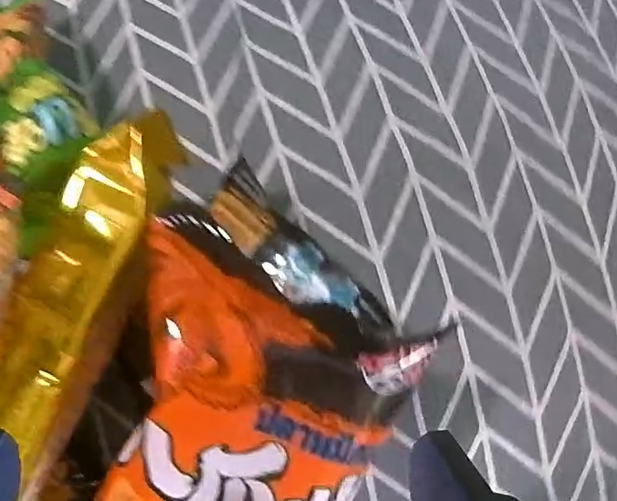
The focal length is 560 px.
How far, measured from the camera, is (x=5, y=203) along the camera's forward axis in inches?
5.49

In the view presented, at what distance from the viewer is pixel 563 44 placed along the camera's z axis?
269 mm

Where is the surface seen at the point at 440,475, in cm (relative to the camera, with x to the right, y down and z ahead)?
(2.5, 4.0, 9.5)

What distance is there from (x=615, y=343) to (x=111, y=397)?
23.8 centimetres

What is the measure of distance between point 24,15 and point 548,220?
259 mm

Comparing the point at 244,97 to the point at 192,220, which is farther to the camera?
the point at 244,97

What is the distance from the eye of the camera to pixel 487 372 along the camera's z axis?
0.239 metres

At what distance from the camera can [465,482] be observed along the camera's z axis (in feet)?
0.288

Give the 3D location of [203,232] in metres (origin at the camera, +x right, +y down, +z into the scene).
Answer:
(-0.033, -0.006, 0.175)

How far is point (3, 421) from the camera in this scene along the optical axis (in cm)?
16.6

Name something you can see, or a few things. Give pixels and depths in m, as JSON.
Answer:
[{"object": "orange bag", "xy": [228, 429], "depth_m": 0.157}]

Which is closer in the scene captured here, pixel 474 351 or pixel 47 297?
pixel 47 297

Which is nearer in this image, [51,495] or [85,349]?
[85,349]

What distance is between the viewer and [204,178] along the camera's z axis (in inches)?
9.77

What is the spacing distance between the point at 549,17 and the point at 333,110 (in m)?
0.140

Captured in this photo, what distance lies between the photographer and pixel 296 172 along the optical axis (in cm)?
25.0

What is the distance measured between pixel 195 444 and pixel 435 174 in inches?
6.36

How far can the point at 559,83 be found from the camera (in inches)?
10.41
